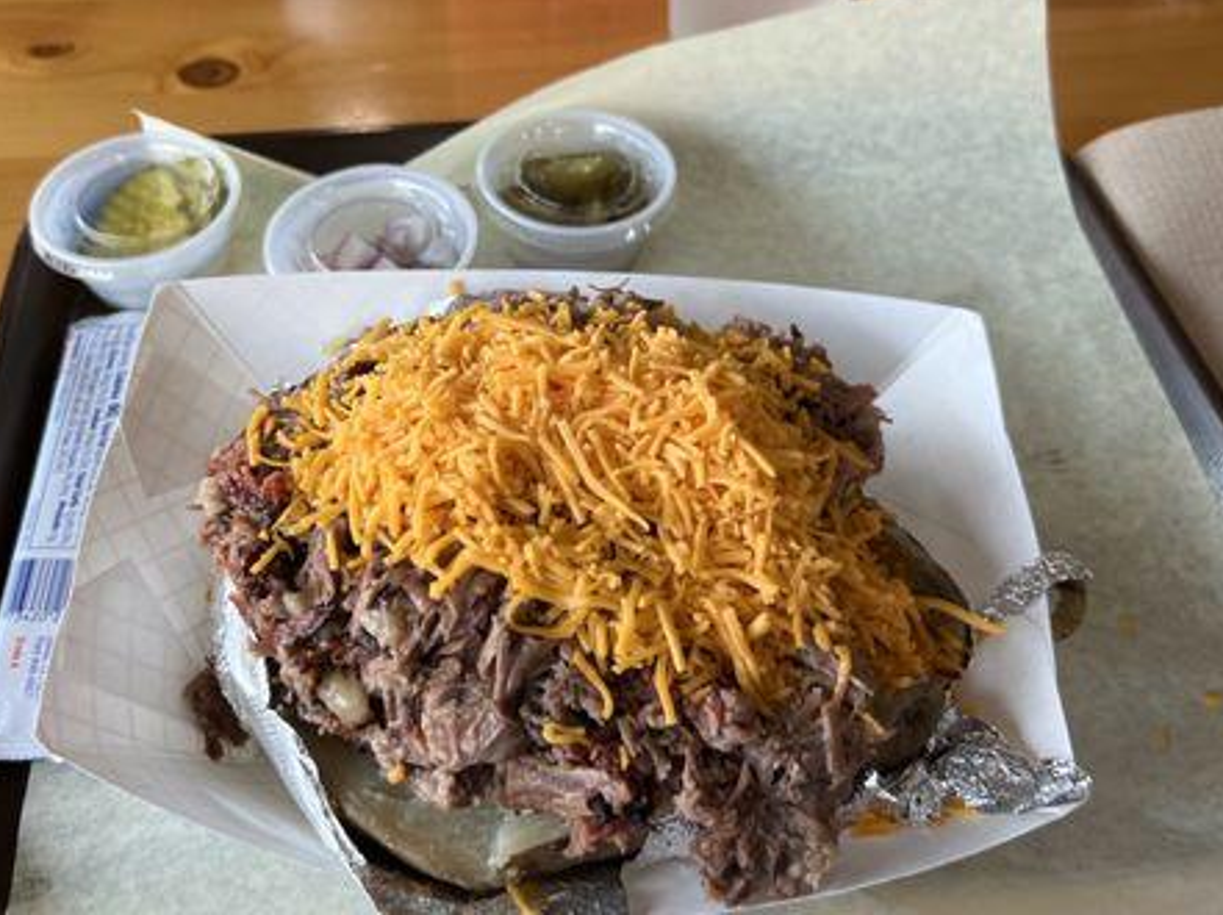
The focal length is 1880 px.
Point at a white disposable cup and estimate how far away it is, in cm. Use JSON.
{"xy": [137, 267], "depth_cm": 55.8}
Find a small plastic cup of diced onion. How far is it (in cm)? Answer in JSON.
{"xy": [373, 223], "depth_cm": 58.4}
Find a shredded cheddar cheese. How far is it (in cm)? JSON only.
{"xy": [608, 492], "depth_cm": 42.1}
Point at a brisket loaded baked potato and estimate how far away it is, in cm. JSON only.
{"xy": [583, 586], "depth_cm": 41.1}
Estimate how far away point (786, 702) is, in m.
0.416
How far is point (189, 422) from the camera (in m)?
0.515
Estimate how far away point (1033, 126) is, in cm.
61.9
